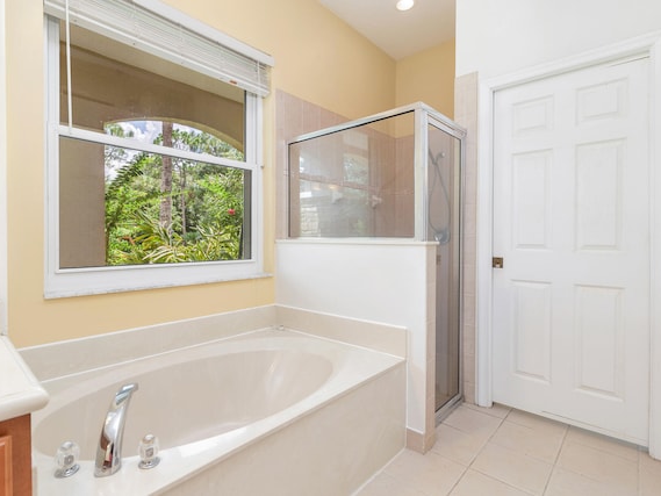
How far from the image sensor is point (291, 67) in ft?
8.18

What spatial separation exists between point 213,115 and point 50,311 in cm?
136

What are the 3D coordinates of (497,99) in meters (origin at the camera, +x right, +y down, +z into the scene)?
(1.02, -0.91, 2.28)

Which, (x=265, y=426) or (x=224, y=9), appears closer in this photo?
(x=265, y=426)

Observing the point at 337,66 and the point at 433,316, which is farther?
the point at 337,66

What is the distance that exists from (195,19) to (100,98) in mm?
675

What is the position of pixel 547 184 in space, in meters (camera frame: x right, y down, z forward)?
(1.23, -0.36, 2.11)

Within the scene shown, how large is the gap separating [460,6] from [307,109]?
3.86 ft

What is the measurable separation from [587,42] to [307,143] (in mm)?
1616

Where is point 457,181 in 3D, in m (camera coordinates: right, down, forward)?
(0.78, -0.41, 2.30)

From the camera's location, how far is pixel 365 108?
3195 millimetres

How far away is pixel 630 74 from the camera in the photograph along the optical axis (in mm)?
1874

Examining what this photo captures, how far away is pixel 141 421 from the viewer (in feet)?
5.26

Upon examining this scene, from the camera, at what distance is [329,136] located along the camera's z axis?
92.1 inches

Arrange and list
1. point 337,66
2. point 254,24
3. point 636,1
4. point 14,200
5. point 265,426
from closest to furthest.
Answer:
point 265,426, point 14,200, point 636,1, point 254,24, point 337,66

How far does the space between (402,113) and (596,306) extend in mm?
1450

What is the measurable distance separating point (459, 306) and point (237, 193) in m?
1.58

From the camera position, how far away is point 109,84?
1.79 meters

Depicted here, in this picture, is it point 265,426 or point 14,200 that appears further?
point 14,200

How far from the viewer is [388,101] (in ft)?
11.4

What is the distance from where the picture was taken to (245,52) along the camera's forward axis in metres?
2.20

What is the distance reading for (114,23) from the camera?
1.68m

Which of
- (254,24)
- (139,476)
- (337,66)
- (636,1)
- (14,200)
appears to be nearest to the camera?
(139,476)
